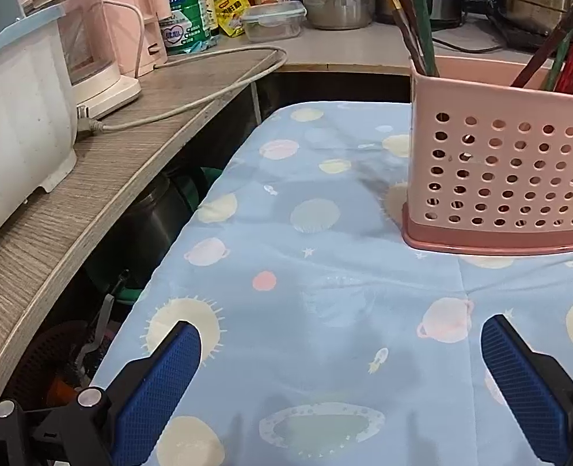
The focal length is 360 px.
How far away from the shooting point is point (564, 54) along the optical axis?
0.604 ft

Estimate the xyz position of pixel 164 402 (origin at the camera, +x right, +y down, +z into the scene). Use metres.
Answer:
(-0.036, 0.048, 0.089)

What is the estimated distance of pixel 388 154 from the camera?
0.385m

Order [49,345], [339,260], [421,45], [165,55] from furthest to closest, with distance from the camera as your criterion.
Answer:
[165,55] → [49,345] → [339,260] → [421,45]

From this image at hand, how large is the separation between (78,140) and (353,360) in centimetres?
43.3

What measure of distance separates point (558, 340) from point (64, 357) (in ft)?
2.183

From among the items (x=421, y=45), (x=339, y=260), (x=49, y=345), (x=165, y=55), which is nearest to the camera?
(x=421, y=45)

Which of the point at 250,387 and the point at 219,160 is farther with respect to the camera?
the point at 219,160

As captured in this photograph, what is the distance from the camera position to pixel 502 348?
88 mm

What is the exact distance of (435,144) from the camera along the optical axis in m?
0.218

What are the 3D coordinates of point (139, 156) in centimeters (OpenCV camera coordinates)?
(-15.5, -7.7, 34.2)

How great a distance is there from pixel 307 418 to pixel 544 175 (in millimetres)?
233

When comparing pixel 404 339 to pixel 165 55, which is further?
pixel 165 55

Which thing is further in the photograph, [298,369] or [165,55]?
[165,55]

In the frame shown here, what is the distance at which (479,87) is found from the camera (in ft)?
0.580

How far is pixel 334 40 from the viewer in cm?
66.5

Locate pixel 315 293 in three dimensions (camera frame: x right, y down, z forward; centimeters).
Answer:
(2.1, 4.6, 26.6)

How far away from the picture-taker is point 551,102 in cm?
16.4

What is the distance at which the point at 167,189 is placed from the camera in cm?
54.0

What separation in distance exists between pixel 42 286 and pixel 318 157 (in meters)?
0.315

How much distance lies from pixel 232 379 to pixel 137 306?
0.380ft

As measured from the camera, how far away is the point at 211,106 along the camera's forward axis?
1.345 ft

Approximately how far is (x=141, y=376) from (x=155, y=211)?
1.551 feet
